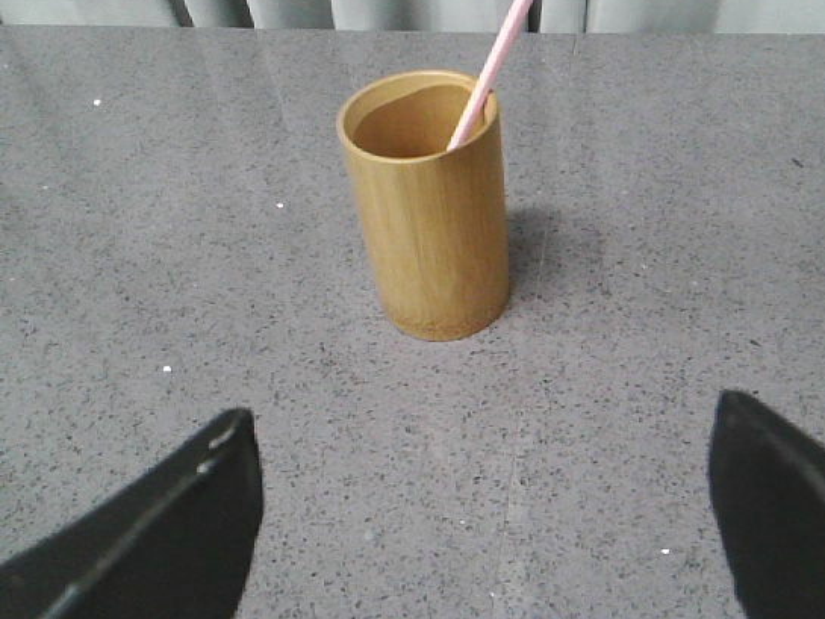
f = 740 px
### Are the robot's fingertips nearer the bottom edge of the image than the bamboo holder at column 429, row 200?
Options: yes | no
yes

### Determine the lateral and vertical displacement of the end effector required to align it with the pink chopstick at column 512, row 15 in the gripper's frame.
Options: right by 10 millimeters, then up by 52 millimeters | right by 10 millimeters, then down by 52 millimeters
right by 10 millimeters, then up by 52 millimeters

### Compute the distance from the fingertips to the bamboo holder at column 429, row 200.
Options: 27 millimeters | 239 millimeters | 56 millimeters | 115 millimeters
239 millimeters

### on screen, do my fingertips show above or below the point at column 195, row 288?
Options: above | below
below

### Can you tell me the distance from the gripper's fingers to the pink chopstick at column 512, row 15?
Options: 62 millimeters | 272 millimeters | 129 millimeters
272 millimeters

